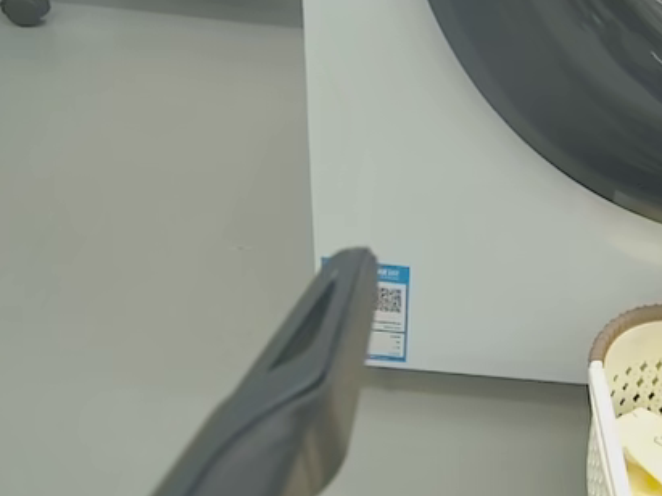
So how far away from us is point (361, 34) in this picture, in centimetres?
Depth: 46.5 centimetres.

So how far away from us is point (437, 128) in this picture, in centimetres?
Depth: 49.5 centimetres.

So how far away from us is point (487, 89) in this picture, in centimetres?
Depth: 44.0 centimetres.

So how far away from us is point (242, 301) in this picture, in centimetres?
Depth: 75.6 centimetres.

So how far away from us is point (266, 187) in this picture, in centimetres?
Depth: 87.9 centimetres.

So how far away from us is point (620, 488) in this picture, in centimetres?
Depth: 41.9 centimetres.

